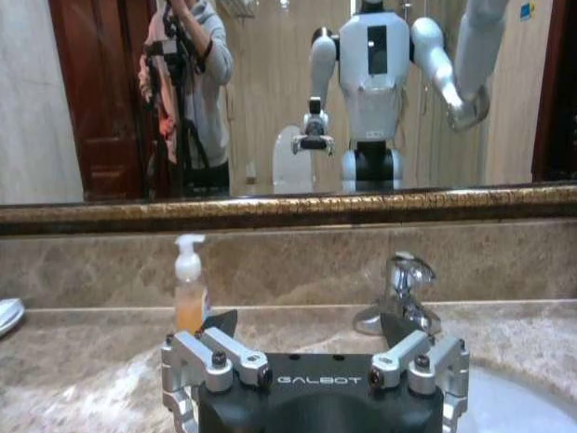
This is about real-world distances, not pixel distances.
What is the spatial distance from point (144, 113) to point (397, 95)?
1.270 metres

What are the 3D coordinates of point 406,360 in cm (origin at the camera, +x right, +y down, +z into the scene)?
(4.8, 4.4, 12.1)

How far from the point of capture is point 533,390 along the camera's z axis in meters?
0.376

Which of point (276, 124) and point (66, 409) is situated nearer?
point (66, 409)

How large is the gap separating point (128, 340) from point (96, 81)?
1488mm

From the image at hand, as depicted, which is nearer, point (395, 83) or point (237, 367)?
point (237, 367)

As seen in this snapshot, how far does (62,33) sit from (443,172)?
224.5 centimetres

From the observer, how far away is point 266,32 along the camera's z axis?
2.388 metres

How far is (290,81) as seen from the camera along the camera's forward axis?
2.435m

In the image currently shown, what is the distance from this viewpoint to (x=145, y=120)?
5.279 feet

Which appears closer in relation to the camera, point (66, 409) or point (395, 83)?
point (66, 409)

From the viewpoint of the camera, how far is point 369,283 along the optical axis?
1.683ft

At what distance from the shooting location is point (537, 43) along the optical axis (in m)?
1.381

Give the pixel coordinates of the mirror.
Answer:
(271, 86)

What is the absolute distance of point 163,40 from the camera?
128.2cm

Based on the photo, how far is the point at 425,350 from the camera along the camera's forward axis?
130mm

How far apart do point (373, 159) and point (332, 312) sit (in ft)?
2.039

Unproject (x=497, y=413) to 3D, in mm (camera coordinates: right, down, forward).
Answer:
(271, 192, 380)
